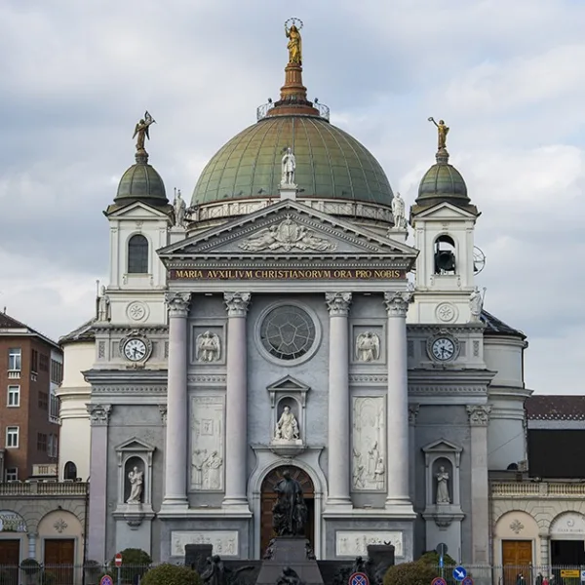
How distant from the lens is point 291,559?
7150cm

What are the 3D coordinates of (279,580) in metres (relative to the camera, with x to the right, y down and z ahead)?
(-0.49, 10.81, 69.31)

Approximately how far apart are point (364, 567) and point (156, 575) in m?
9.30

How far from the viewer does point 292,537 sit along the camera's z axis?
72125 mm

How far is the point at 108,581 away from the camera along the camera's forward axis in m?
66.9

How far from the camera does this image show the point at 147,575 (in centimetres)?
7112

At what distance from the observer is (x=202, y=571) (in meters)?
76.2

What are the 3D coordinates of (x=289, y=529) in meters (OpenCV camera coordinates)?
(-0.13, 9.30, 72.38)

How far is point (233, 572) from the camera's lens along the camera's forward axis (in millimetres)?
75250

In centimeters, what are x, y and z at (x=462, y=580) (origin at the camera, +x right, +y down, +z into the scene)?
(663, 1123, 7200)

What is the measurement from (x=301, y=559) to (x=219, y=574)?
11.8 feet

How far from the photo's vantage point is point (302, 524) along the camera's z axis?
72.9 m

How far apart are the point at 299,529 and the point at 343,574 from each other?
3662 millimetres

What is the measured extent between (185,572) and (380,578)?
32.2ft

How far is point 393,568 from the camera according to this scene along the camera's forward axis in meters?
72.3

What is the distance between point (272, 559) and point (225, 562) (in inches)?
196

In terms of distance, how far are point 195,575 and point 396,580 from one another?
7.75 metres

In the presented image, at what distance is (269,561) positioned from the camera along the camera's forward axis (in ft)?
235
